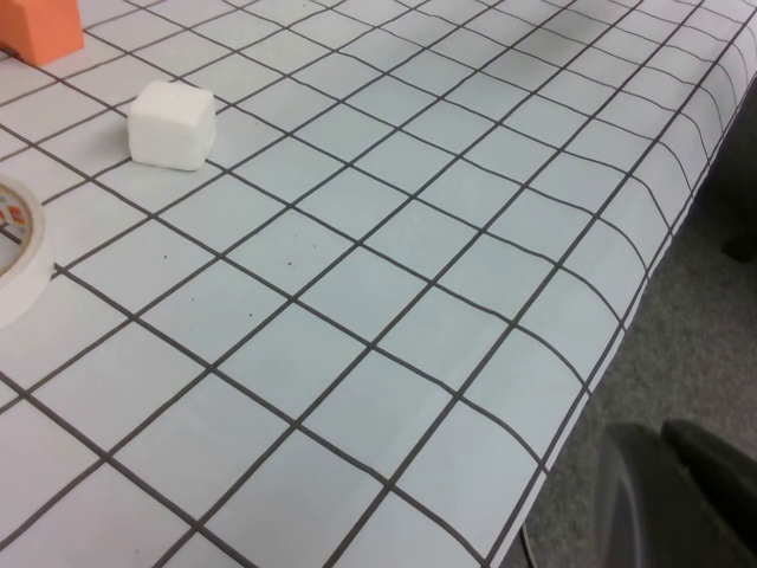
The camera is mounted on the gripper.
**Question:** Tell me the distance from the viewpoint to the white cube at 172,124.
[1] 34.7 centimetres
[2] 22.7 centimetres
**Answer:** [1]

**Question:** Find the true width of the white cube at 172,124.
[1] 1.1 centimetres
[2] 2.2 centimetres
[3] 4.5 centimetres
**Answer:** [3]

